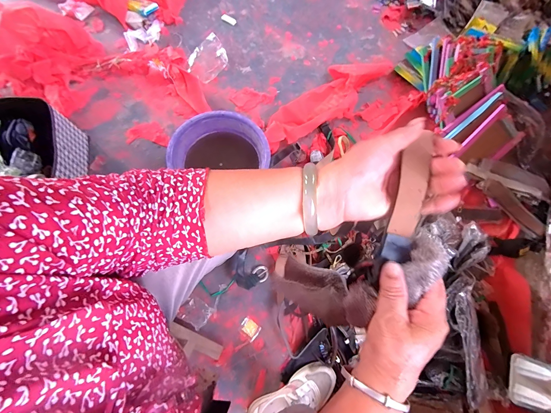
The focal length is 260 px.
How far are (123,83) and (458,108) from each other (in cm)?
116.4

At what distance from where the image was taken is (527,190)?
0.86m

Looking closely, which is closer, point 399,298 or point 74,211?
point 74,211

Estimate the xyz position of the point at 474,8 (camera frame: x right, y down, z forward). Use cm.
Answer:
(79.3, -79.0, 105.5)

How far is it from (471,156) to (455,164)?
0.77 meters

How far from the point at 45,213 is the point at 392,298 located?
283mm

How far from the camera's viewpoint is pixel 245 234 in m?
0.27

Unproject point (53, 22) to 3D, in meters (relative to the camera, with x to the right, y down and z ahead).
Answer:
(-0.760, -0.631, 0.907)

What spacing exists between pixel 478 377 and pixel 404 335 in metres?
0.69

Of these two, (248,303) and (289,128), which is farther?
(289,128)

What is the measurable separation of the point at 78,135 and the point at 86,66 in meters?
0.32

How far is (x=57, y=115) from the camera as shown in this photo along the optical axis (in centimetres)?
73.2

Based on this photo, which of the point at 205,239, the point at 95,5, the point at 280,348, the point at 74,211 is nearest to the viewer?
the point at 74,211

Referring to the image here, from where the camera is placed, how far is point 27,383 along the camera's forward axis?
14.9 cm

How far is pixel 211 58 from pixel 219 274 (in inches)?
30.86

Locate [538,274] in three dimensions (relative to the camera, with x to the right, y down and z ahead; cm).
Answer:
(84.4, 21.8, 85.1)

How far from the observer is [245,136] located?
2.836 ft

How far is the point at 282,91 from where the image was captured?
0.98 metres

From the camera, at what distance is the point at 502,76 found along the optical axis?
1.00 meters

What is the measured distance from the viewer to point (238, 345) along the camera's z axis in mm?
734

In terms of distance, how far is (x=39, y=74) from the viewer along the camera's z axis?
3.069 feet

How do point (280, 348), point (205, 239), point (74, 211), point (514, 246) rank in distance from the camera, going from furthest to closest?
point (514, 246), point (280, 348), point (205, 239), point (74, 211)

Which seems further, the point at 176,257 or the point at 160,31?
the point at 160,31
